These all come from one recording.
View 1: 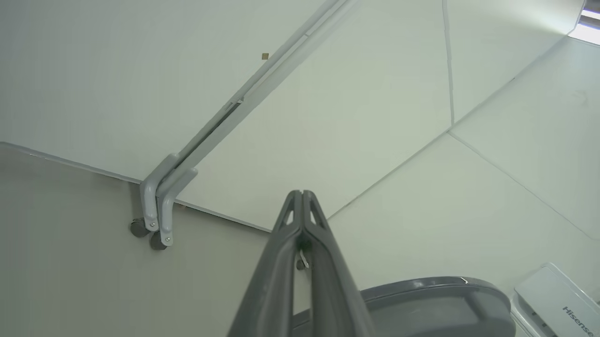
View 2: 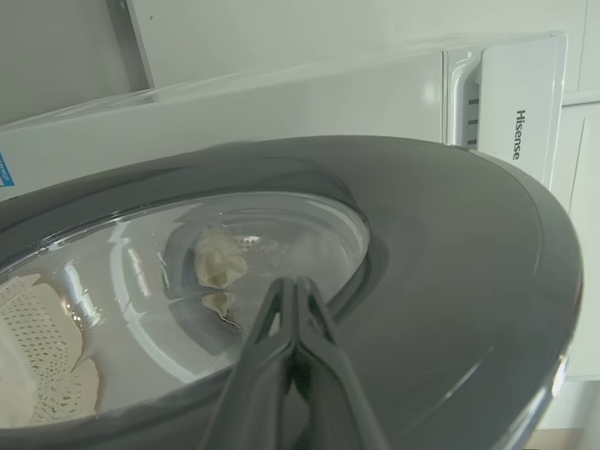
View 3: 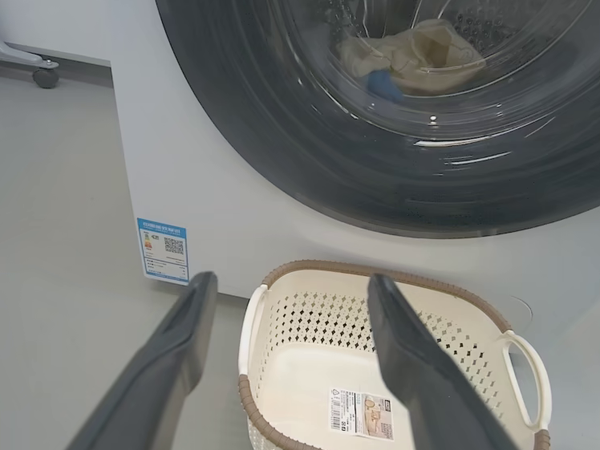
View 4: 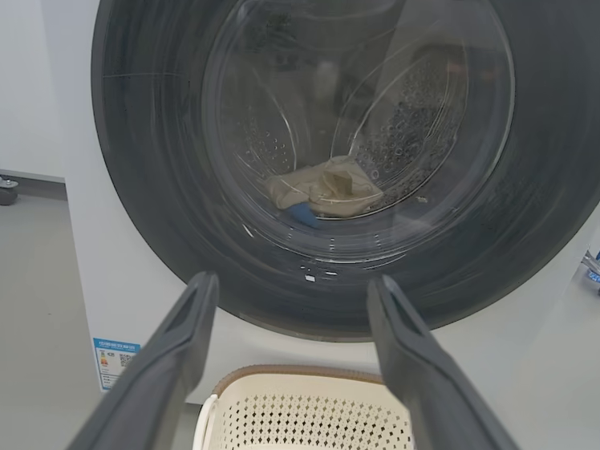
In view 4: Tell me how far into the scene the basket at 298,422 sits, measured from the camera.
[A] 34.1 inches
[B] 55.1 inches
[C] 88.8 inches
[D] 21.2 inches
[D] 21.2 inches
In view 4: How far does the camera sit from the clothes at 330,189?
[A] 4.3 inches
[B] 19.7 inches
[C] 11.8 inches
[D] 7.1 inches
[B] 19.7 inches
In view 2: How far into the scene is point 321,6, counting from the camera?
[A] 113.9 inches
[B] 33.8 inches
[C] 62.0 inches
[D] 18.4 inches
[B] 33.8 inches
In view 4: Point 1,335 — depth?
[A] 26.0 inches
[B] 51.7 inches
[A] 26.0 inches
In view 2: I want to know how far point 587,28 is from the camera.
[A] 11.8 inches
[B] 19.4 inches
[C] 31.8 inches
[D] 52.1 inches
[C] 31.8 inches
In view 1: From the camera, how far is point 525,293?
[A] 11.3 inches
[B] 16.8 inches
[B] 16.8 inches
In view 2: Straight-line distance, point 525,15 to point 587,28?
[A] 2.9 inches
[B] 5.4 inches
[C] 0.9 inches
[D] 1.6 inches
[B] 5.4 inches
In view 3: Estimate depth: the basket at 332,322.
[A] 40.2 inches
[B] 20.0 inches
[B] 20.0 inches
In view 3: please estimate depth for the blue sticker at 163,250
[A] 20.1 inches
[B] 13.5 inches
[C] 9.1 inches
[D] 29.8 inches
[A] 20.1 inches
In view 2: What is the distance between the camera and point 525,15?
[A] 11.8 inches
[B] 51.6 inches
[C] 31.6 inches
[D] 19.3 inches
[C] 31.6 inches
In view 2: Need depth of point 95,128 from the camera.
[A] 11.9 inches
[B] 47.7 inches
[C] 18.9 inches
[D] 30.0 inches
[C] 18.9 inches
